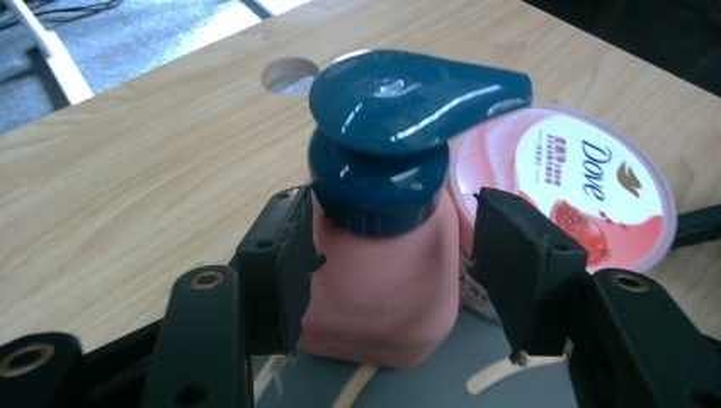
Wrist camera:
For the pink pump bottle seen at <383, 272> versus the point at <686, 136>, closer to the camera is the pink pump bottle seen at <383, 272>.
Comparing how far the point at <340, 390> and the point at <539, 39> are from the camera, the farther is the point at <539, 39>.
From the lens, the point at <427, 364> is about 18.7 cm away.
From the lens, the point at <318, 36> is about 34.1 cm away.
